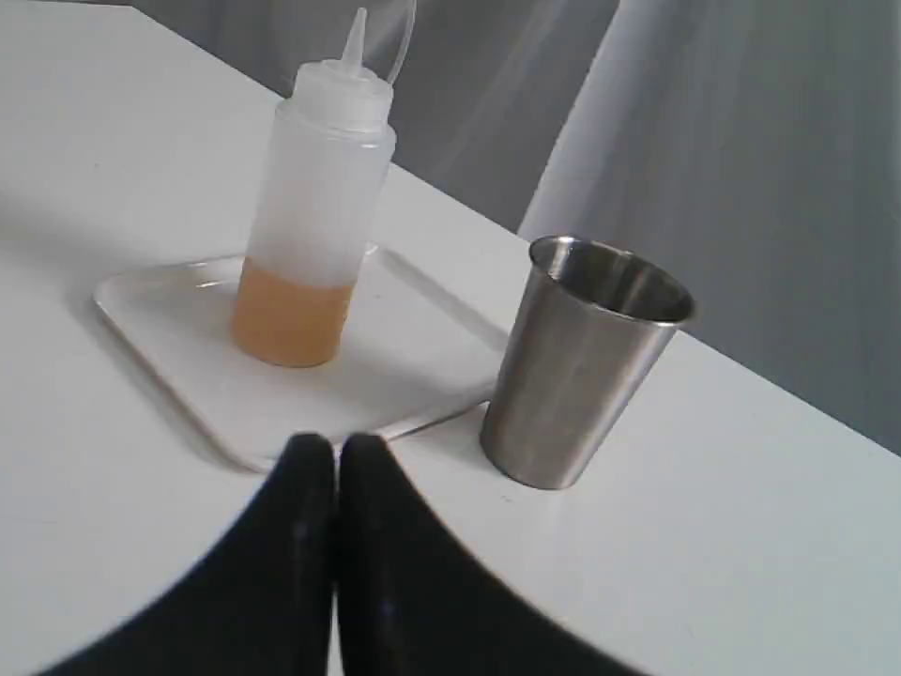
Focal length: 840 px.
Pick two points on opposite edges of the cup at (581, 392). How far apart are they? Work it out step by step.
Physical span ≈ 14.2 cm
Opposite edges: (556, 489), (619, 250)
Span in the image = √((619 − 556)² + (489 − 250)²) = 247 px
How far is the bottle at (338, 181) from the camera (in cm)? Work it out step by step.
Physical span ≈ 6.7 cm
Opposite edges: (264, 165), (380, 190)
Span in the image = √((380 − 264)² + (190 − 165)²) = 119 px
Distance = focal length × physical span / span in the image = 840 × 6.7 / 119 = 47.3 cm
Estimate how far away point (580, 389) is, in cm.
44.3
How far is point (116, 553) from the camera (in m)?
0.36
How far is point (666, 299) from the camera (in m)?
0.46
